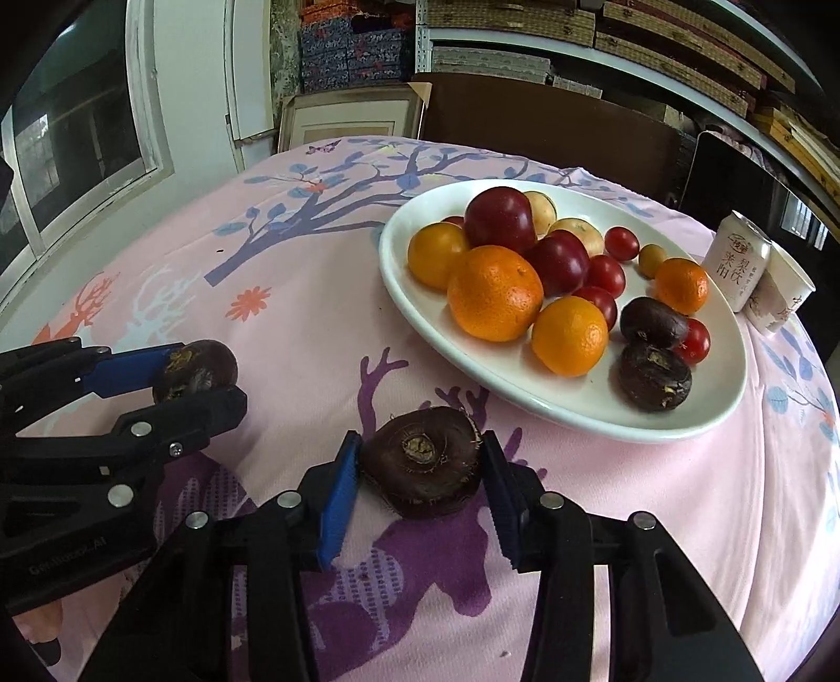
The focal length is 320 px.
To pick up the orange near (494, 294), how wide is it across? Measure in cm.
4.3 cm
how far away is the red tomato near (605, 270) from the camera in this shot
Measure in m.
0.171 m
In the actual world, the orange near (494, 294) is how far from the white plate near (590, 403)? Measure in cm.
6.9 cm
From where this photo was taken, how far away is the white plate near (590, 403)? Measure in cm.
13.7 cm
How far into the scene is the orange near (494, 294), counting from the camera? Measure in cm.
13.7 cm
